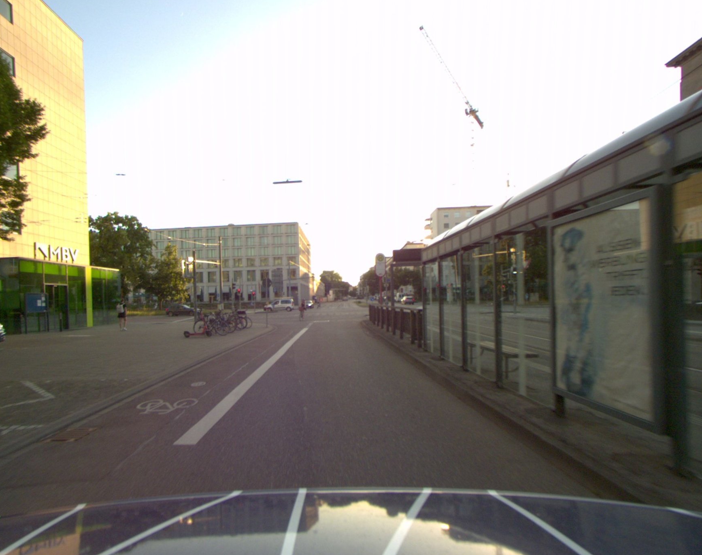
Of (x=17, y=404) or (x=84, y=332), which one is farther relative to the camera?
(x=84, y=332)

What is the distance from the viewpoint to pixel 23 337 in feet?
48.9

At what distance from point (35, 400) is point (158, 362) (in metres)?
3.72

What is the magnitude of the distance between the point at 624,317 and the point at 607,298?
0.24m

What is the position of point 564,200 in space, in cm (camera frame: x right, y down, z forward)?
(213, -76, 418)

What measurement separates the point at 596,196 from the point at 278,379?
602 cm

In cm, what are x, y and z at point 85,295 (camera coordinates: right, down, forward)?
(-1630, 106, 2049)

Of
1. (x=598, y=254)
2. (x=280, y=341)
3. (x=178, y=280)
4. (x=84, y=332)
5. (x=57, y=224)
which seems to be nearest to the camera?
(x=598, y=254)

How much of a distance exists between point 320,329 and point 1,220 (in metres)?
14.3

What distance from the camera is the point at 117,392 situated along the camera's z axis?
6308 millimetres

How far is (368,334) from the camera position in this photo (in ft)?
55.3

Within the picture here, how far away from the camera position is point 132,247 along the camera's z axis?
186ft

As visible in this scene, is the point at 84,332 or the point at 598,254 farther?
the point at 84,332

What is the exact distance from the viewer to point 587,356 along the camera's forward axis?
12.3 feet

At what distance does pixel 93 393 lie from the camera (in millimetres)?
6171

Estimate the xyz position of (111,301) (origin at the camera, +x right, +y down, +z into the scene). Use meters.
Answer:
(-16.78, 1.65, 23.53)

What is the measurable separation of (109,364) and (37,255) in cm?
2002

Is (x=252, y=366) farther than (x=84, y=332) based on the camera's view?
No

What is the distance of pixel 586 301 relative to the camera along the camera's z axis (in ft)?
12.4

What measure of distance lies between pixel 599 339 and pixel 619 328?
0.24 metres

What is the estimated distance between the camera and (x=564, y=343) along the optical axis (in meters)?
4.03

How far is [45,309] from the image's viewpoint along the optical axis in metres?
17.2

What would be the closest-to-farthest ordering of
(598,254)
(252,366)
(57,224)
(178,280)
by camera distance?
1. (598,254)
2. (252,366)
3. (57,224)
4. (178,280)
